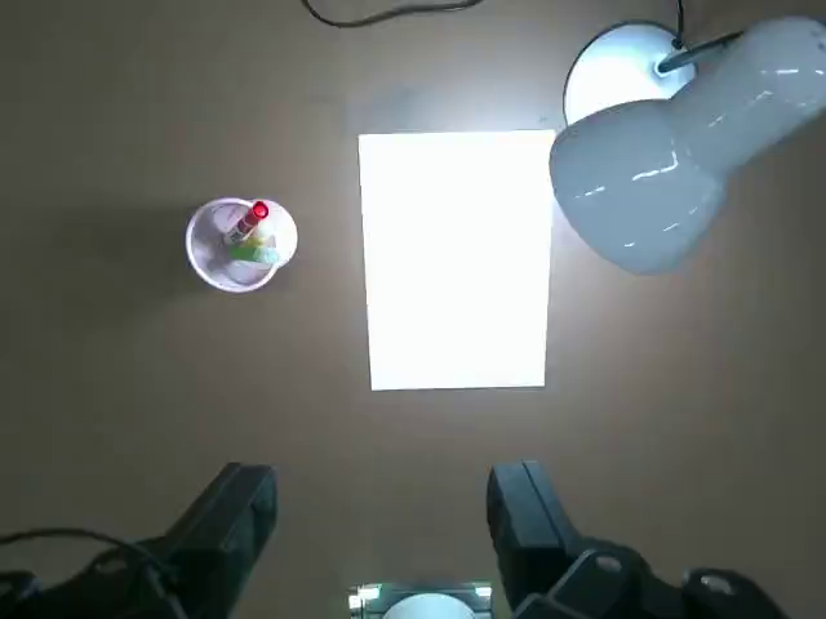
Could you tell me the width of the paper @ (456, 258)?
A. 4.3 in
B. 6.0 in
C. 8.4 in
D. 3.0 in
C
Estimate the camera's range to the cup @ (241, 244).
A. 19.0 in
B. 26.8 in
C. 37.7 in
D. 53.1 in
A
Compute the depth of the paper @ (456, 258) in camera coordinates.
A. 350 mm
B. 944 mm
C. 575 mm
C
